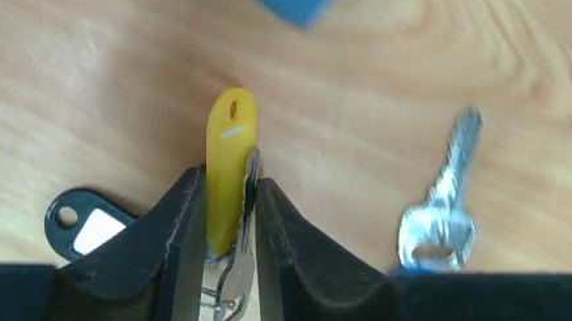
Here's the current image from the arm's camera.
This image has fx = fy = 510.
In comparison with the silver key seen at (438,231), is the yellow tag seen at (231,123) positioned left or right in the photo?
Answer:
left
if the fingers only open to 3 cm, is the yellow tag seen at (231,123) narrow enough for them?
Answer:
yes
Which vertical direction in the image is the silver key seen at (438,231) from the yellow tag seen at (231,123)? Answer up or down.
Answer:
down
